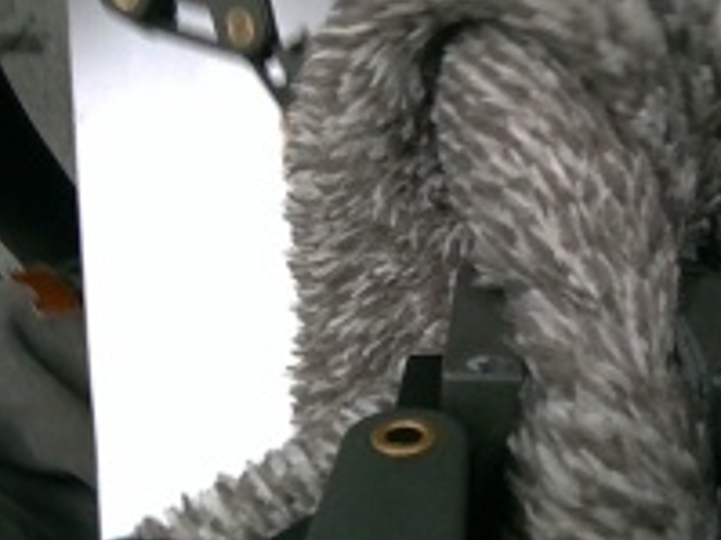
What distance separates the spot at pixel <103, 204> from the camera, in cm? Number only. 28.8
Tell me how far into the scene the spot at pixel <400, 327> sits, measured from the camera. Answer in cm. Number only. 10.0
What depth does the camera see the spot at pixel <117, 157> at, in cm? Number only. 29.4
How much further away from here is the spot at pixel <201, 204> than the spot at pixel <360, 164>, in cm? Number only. 17.8
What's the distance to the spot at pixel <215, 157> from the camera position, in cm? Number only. 28.3
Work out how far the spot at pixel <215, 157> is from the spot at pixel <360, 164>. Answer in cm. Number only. 19.3
